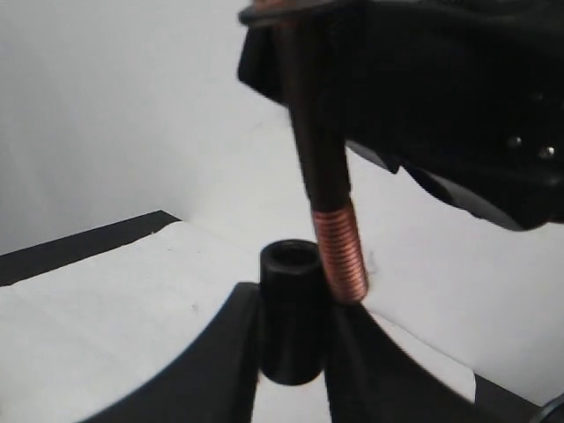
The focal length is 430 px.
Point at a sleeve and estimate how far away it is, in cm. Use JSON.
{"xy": [289, 273], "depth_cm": 10.2}
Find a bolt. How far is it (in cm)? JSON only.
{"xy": [322, 203], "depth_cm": 9.2}
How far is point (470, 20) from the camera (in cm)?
8.0
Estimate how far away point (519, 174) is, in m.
0.094
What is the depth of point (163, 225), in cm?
86.8
